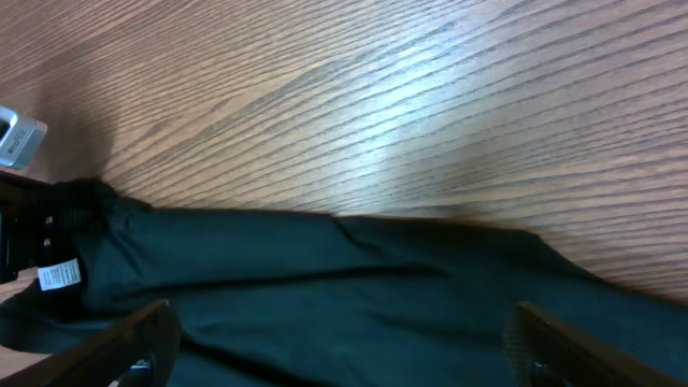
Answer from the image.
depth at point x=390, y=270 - 12 inches.
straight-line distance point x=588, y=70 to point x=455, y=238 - 6 inches.
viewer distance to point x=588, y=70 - 9 inches.
